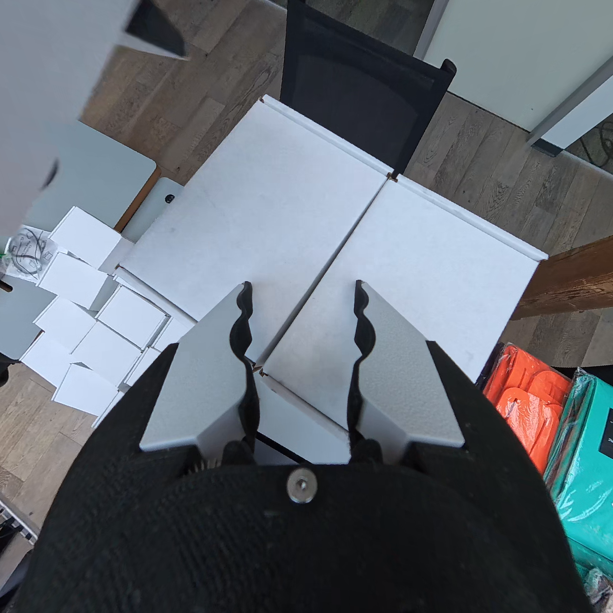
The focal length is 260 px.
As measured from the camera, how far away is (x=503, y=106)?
175.5 centimetres

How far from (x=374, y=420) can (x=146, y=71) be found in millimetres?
2654

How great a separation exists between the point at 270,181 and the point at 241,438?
15.2 cm

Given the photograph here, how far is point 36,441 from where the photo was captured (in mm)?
1450

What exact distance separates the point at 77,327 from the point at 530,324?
2218mm

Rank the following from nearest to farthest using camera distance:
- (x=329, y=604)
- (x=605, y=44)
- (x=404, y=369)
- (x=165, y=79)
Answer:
(x=329, y=604) < (x=404, y=369) < (x=605, y=44) < (x=165, y=79)

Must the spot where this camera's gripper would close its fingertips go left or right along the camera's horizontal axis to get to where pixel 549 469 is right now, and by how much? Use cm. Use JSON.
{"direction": "right", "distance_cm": 57.6}

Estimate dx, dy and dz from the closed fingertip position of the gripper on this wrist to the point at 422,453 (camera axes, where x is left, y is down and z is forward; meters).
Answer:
(-0.028, 0.047, -0.094)

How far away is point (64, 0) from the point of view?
69mm

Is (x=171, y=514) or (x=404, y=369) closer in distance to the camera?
(x=171, y=514)

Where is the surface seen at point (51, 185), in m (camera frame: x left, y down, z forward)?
(0.848, -0.401, 0.855)

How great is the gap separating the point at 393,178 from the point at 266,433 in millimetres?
813

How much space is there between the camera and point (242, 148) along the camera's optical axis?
0.171 metres

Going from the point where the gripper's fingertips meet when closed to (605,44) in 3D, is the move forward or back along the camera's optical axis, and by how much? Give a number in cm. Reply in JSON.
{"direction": "forward", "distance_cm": 115.2}

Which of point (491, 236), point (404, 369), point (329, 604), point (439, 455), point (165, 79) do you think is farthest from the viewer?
point (165, 79)

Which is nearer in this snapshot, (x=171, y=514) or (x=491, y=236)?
(x=171, y=514)

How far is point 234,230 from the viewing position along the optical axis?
0.161 metres

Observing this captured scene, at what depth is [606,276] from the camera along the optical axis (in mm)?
807

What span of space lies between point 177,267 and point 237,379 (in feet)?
0.353

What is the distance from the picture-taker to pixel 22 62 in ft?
0.229

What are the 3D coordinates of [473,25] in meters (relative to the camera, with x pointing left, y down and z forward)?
(-0.970, -1.627, 1.490)

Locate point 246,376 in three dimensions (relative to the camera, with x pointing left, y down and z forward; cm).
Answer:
(1.8, 2.1, 7.8)

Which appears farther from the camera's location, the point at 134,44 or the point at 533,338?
the point at 533,338

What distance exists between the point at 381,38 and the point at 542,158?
4.748 feet

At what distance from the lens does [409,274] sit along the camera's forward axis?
156mm

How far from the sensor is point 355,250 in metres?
0.159

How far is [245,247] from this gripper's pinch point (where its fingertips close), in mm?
43
